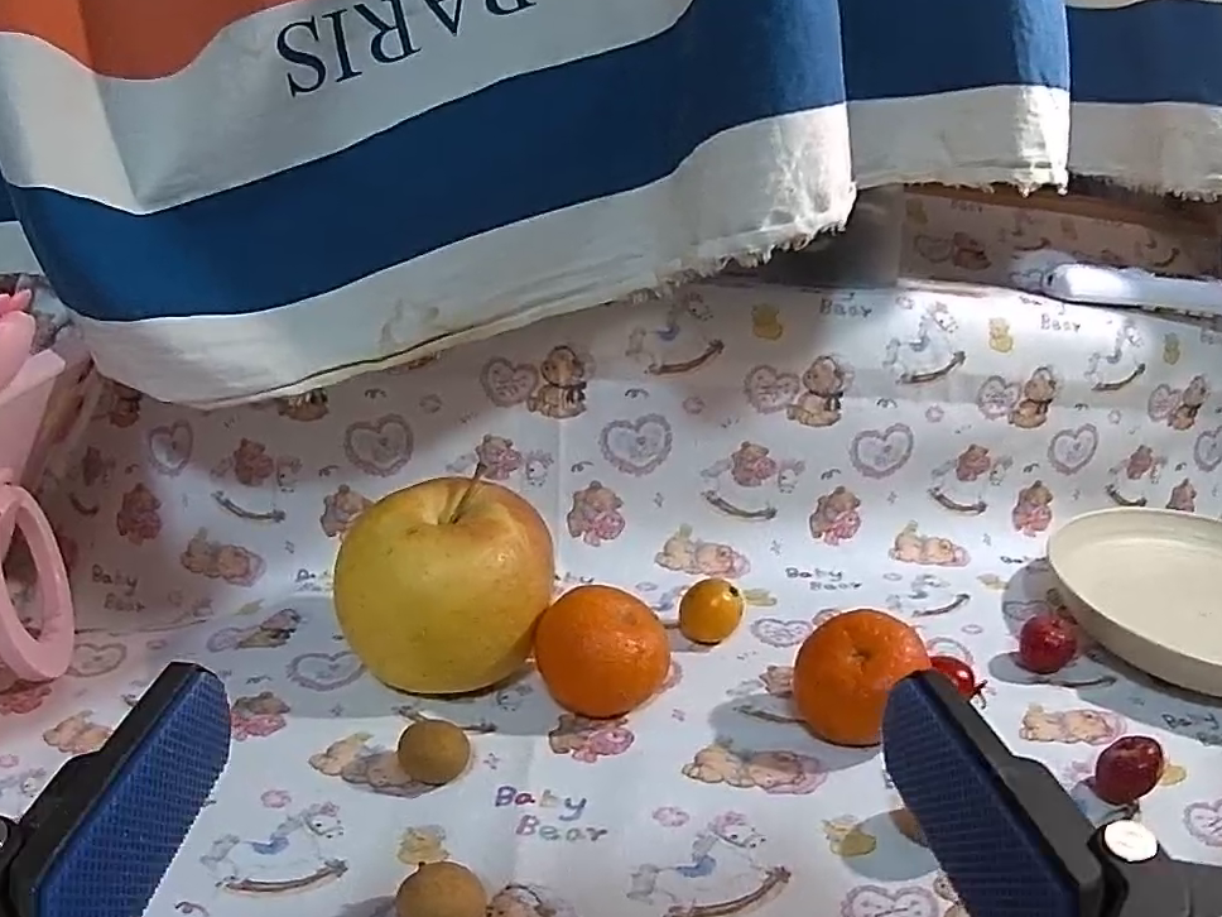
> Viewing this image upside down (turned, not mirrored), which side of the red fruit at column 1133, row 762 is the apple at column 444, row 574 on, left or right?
right
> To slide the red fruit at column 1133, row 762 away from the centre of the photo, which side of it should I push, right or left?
left
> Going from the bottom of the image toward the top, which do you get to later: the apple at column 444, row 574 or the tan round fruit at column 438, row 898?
the apple
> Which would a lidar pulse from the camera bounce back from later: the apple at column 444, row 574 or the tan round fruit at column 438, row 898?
the apple
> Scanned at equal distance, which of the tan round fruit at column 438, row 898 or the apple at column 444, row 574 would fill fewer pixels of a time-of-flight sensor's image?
the tan round fruit
